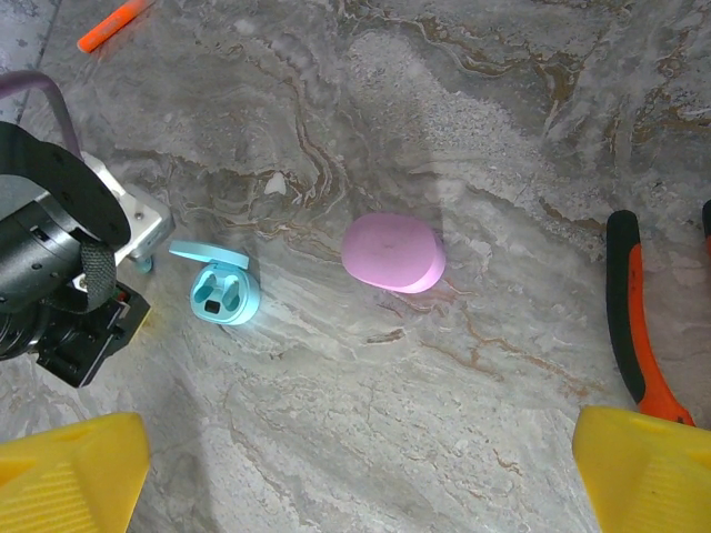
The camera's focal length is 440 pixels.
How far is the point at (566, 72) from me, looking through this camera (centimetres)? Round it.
That's 24 cm.

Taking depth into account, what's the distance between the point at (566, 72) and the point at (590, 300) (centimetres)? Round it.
Looks like 13 cm.

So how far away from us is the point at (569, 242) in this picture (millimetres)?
Roughly 215 mm.

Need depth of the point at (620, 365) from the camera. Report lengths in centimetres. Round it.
18 cm, roughly.

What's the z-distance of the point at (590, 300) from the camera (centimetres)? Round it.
20 cm from the camera.

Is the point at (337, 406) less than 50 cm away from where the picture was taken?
yep

